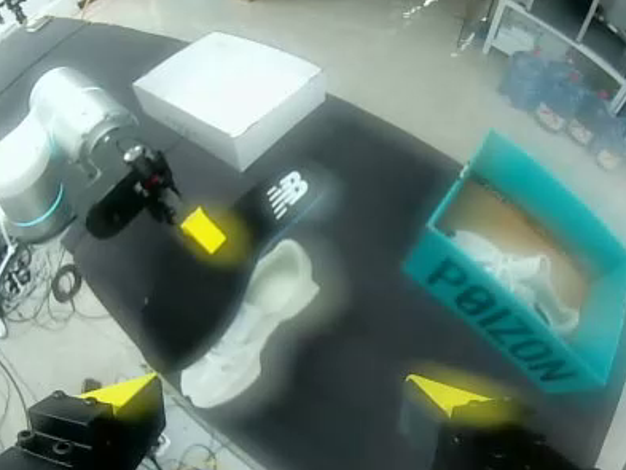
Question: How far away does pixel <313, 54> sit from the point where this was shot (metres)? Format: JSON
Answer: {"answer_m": 2.164}

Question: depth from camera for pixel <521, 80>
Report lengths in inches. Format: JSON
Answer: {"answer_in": 70.2}

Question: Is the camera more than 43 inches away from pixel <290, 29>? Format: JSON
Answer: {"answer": true}

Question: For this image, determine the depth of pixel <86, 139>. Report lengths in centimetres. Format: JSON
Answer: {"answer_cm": 31.6}

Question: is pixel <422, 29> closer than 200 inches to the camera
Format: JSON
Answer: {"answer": true}

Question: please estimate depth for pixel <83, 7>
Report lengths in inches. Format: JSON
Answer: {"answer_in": 117.6}

